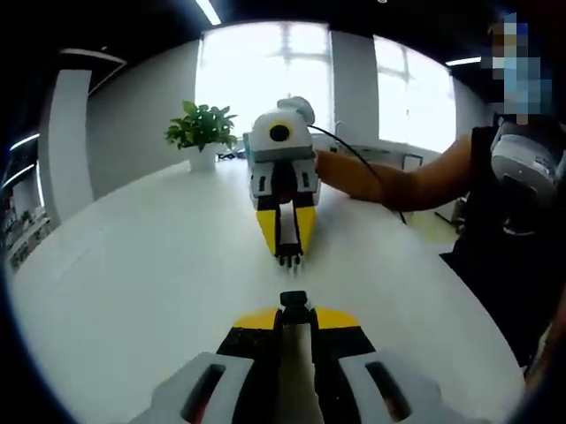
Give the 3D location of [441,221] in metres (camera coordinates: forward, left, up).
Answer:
(1.778, -1.879, -0.009)

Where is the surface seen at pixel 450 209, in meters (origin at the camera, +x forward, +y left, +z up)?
(1.670, -1.953, 0.132)

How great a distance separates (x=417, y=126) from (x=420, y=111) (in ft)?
0.812

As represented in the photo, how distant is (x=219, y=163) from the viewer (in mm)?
896

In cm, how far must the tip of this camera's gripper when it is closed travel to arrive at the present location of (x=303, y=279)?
3.9

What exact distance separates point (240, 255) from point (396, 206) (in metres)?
0.293

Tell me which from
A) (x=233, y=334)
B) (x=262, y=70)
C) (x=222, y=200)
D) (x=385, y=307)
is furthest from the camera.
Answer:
(x=262, y=70)

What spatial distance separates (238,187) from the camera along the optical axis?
44.8 centimetres

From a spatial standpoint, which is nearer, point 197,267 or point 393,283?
point 393,283

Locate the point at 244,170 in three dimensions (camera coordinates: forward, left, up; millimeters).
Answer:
(672, 174, 186)

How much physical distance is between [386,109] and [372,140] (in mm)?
498

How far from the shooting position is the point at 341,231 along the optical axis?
9.41 inches

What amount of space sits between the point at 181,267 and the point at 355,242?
200 mm

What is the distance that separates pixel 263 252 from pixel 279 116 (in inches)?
6.41

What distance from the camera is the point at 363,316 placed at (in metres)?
0.119

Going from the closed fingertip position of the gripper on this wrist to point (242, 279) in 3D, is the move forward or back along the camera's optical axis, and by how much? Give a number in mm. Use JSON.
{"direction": "forward", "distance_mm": 36}

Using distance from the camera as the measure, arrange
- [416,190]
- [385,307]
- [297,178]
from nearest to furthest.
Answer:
[385,307] → [297,178] → [416,190]

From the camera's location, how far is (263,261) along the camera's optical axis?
0.615 feet

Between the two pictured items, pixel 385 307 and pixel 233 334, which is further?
pixel 385 307

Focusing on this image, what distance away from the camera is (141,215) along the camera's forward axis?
29.9cm

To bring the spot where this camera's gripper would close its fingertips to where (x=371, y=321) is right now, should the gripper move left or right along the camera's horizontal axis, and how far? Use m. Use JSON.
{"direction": "right", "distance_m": 0.062}

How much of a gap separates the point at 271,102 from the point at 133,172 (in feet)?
7.462

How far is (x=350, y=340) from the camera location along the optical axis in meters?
0.067

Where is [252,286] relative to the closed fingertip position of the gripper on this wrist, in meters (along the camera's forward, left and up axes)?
(0.028, 0.030, -0.006)

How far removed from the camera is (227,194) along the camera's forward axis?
39.5 centimetres

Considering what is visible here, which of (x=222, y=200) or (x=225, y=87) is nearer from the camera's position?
(x=222, y=200)

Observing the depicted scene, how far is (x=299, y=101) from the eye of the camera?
226 millimetres
